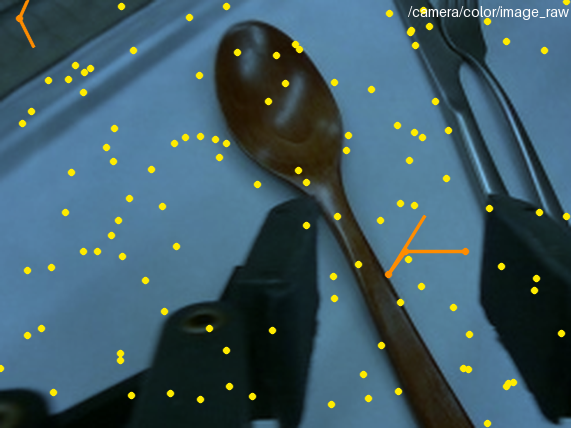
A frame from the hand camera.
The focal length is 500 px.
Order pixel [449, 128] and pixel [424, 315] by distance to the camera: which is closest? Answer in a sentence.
The closer one is pixel [424, 315].
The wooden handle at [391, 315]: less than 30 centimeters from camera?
yes
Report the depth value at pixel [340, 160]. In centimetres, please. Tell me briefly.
Roughly 17.7 centimeters.
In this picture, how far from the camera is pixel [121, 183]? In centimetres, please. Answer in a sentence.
I'd say 17.9 centimeters.
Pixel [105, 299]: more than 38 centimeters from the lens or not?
no
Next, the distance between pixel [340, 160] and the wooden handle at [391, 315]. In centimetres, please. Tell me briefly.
Estimated: 5.7 centimeters.
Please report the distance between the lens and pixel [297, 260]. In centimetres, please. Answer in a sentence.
It's 8.0 centimeters away.
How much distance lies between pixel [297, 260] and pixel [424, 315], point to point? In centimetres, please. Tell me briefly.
Roughly 10.2 centimeters in a straight line.
